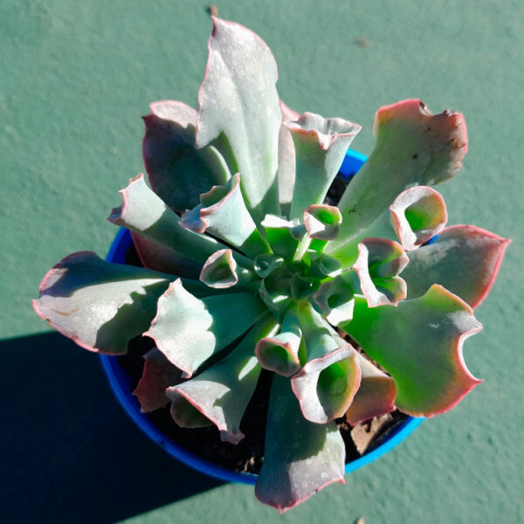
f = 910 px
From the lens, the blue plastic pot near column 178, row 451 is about 14.6 inches away.
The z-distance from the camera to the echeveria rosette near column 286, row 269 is 13.9 inches.
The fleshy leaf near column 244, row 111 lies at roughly 13.6 inches from the camera.
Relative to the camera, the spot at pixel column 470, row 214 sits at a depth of 19.8 inches.
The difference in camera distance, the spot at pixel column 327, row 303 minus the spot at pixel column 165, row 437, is -2.1 inches.
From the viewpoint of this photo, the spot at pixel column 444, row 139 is 13.5 inches away.
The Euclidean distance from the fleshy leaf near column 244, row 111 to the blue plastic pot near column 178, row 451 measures 5.5 inches.
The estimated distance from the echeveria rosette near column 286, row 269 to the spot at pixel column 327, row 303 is 1.5 inches.
